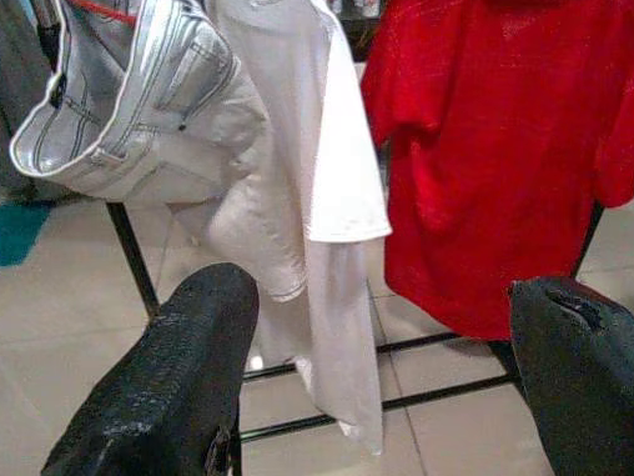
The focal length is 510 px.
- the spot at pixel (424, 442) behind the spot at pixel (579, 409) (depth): 83 centimeters
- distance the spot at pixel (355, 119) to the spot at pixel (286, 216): 19 centimeters
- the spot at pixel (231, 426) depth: 9 centimeters
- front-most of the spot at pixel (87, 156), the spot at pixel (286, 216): the spot at pixel (87, 156)
